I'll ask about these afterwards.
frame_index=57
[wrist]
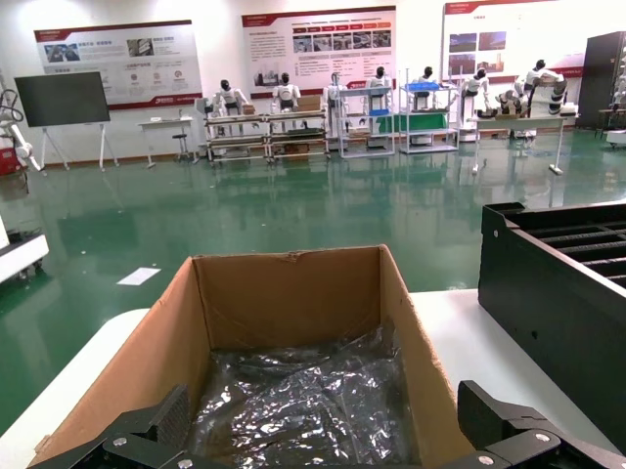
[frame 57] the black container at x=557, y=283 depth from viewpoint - 1.4 feet
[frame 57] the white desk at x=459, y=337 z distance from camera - 1.8 feet
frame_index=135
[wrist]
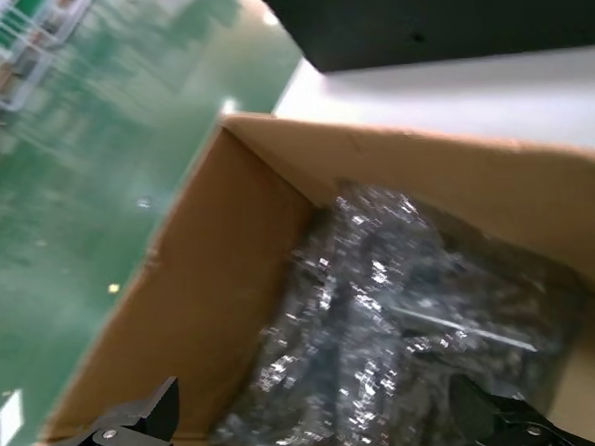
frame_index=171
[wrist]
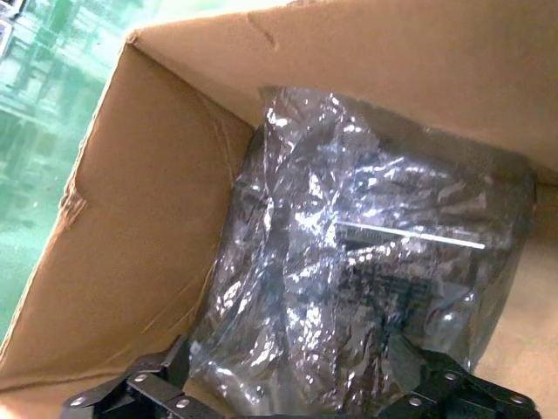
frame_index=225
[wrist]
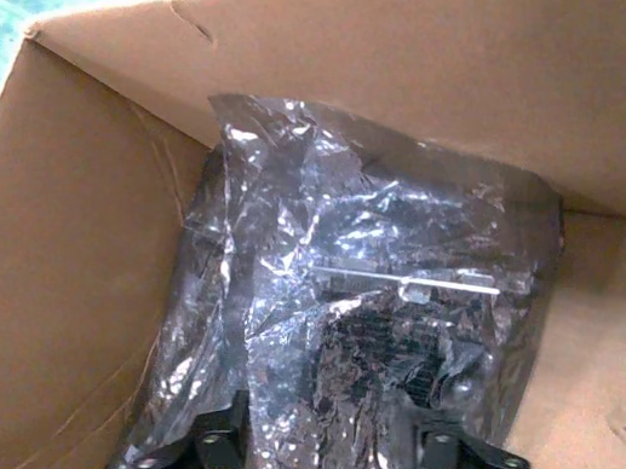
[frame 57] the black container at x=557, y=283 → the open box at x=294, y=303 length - 1.0 feet
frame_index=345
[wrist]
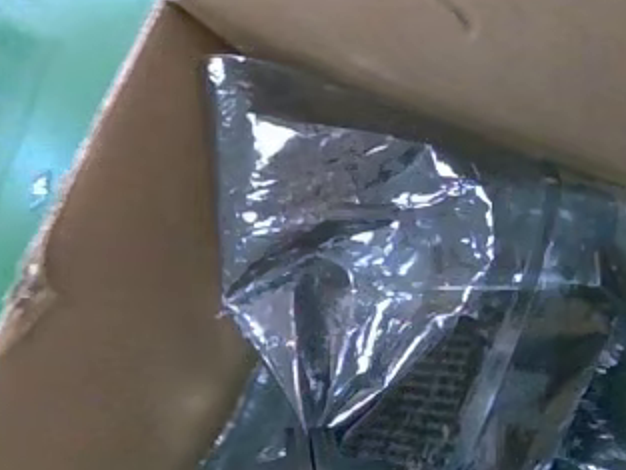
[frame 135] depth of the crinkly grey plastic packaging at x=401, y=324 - 0.8 feet
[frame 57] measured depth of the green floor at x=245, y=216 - 11.9 feet
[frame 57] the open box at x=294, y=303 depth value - 1.6 feet
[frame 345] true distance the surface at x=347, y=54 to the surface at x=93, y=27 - 7.9 feet
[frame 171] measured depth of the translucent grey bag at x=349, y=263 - 0.7 feet
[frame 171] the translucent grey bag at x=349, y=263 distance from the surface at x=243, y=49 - 0.4 feet
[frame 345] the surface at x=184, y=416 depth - 1.0 feet
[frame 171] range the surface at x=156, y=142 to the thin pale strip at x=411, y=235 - 0.6 feet
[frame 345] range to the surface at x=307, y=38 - 0.8 feet
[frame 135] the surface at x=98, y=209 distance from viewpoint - 8.2 feet
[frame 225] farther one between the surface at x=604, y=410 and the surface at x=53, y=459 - the surface at x=53, y=459
